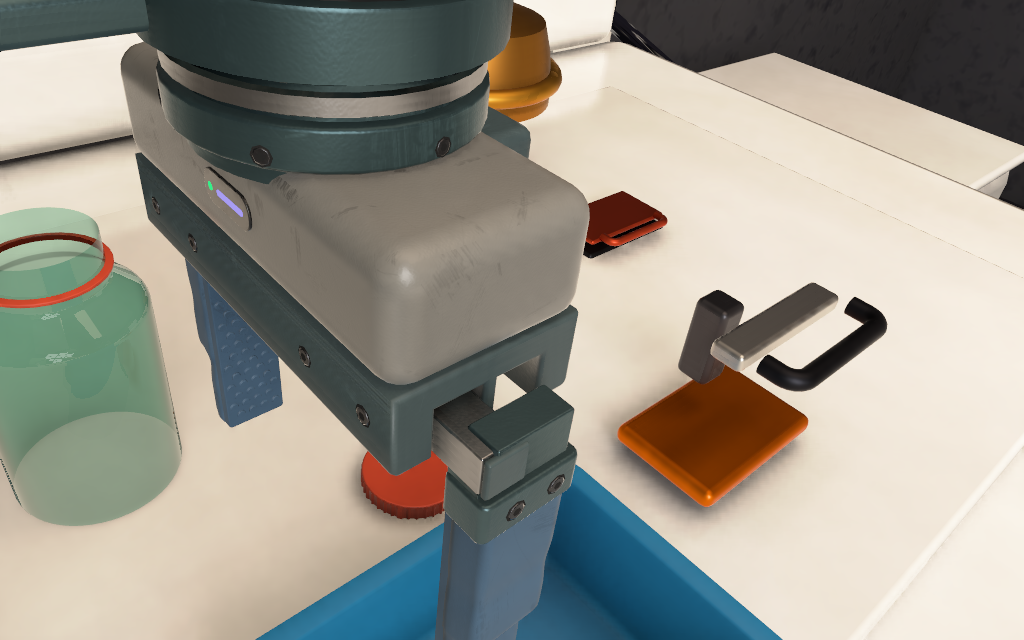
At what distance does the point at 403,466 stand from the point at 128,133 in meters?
0.645

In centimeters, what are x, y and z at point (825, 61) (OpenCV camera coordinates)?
(100.4, -82.8, 252.9)

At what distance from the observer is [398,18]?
122 mm

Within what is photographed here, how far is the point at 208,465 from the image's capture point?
402mm

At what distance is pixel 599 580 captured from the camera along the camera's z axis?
343mm

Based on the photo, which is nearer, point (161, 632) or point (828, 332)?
point (161, 632)

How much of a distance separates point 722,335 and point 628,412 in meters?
0.111

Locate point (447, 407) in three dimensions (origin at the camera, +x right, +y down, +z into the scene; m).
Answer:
(-0.012, 0.017, 0.150)

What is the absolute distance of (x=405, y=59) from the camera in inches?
4.96

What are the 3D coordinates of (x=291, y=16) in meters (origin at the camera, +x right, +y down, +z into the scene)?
(-0.033, -0.045, 0.117)

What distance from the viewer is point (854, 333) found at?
0.374 m

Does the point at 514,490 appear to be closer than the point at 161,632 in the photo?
Yes

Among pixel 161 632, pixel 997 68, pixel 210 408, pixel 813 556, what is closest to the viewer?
pixel 161 632

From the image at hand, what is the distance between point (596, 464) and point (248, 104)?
1.098ft

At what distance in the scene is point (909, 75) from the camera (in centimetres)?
302.4

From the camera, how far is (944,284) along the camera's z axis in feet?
2.055

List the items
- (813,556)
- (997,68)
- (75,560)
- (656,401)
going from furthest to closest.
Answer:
1. (997,68)
2. (656,401)
3. (813,556)
4. (75,560)

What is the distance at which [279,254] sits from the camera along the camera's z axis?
147mm

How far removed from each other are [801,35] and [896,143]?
0.795m

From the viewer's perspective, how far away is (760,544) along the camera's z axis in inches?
15.74

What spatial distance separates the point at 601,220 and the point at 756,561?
0.308 m

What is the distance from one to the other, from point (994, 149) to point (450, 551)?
1.937 metres

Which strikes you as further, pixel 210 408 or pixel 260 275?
pixel 210 408
